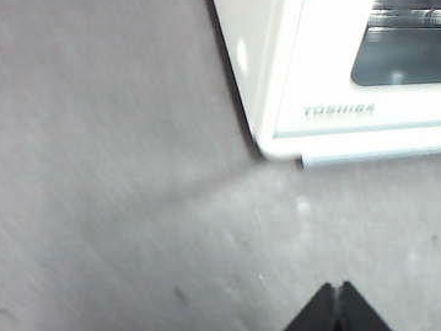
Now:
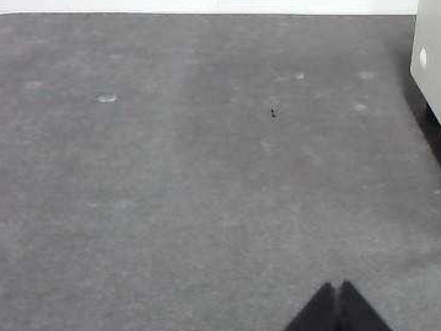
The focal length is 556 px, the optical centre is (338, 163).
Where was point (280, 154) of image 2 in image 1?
[22, 40]
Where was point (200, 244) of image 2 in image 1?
out of view
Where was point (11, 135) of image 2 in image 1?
out of view
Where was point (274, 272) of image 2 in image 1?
[1, 216]
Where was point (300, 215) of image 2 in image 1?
[41, 134]
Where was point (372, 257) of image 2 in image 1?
[125, 190]
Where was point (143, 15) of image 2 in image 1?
out of view
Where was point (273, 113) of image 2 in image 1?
out of view
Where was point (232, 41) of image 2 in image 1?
out of view
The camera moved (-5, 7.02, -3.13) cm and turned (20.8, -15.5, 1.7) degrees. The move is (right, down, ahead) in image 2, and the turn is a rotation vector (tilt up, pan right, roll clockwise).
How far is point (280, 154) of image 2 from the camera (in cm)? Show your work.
In image 1: (22, 40)
Lens distortion: small
Without the rotation = (22, 40) rotated by (-20.8, 15.5, -1.7) degrees = (201, 254)
Parallax in y = 254 - 154 = 100 px
Pixels from centre = 254 - 163 = 91 px
Depth = (focal length · move down - pixels from centre · move ahead) / parallax = (556 · 7.02 - 91 · (-3.13)) / 100 = (3903.12 - (-284.83)) / 100 = 4187.95 / 100 = 41.9 cm
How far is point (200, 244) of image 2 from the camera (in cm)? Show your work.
In image 1: out of view, so can't triangulate
Depth ≈ 32.7 cm
